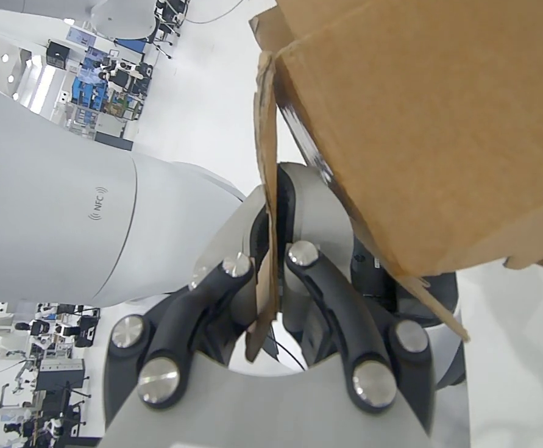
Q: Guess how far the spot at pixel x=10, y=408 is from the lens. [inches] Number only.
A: 180.7
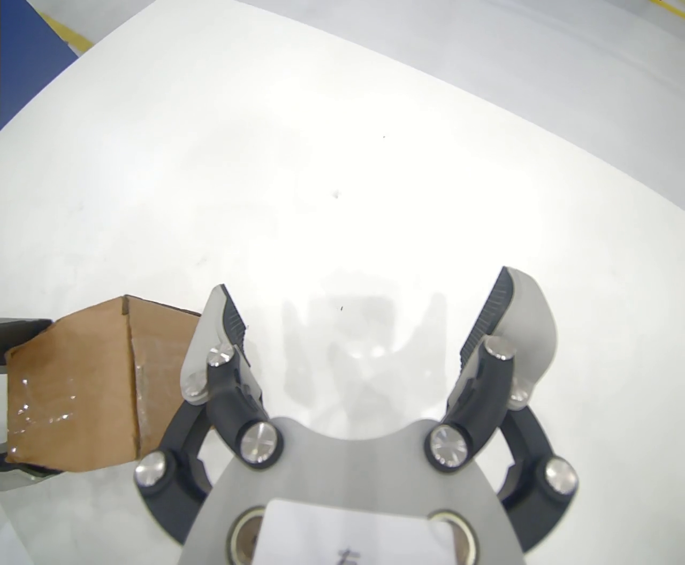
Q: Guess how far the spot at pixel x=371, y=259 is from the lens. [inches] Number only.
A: 8.7
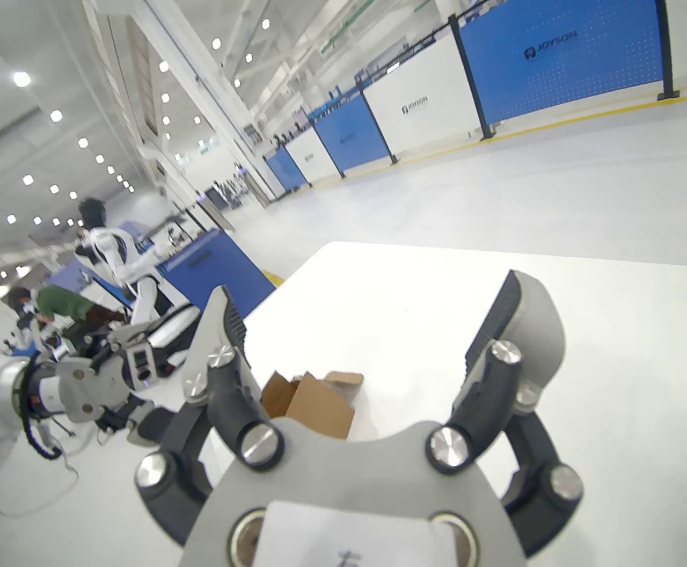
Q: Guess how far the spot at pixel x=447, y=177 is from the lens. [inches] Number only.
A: 103.0
